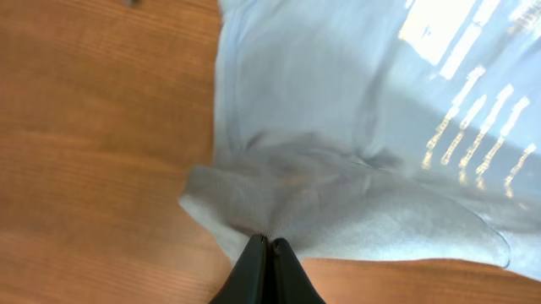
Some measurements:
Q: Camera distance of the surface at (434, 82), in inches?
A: ~10.4 inches
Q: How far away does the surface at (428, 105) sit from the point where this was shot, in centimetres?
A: ~26.8 centimetres
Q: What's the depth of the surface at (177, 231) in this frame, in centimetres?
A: ~29.4 centimetres
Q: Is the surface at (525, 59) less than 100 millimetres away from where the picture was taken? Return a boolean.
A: False
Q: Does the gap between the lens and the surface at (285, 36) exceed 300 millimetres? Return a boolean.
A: False
